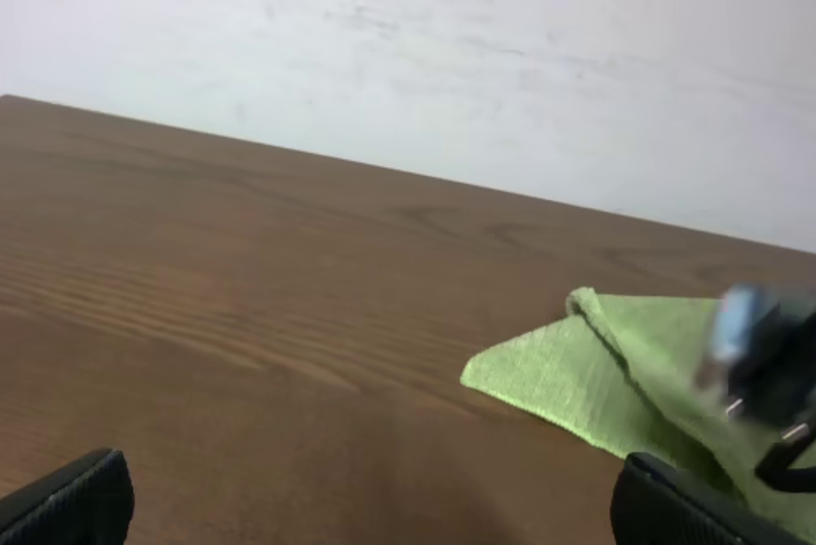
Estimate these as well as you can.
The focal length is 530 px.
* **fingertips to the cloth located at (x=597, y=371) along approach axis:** 23 centimeters
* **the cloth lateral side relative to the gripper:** right
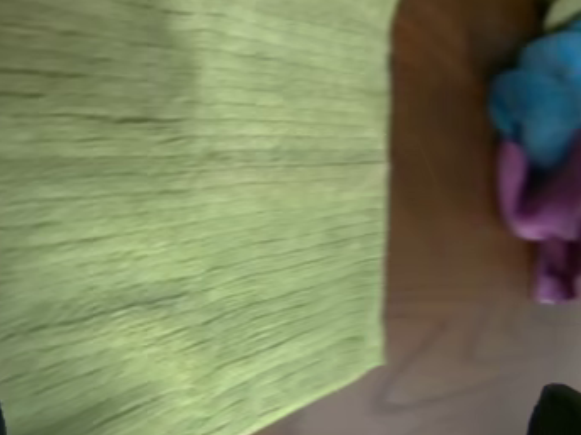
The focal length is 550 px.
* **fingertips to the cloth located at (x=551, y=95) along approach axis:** 37 centimeters
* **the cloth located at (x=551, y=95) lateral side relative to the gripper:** right
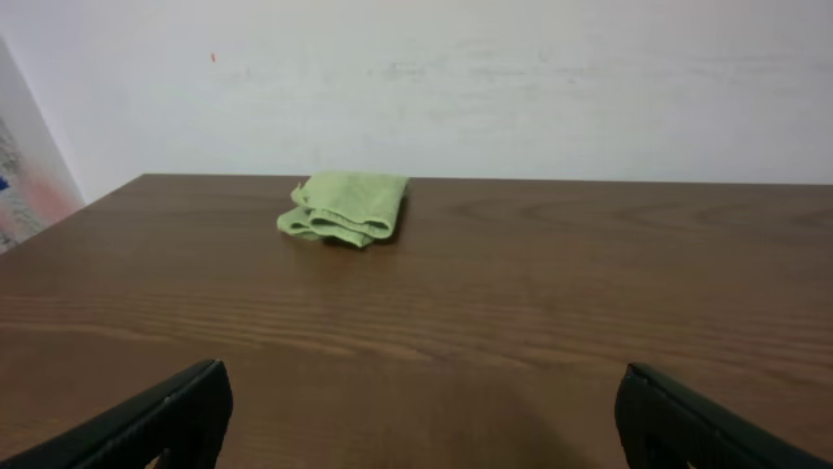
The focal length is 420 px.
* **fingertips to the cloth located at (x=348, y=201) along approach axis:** 38 centimeters
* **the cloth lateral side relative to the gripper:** left
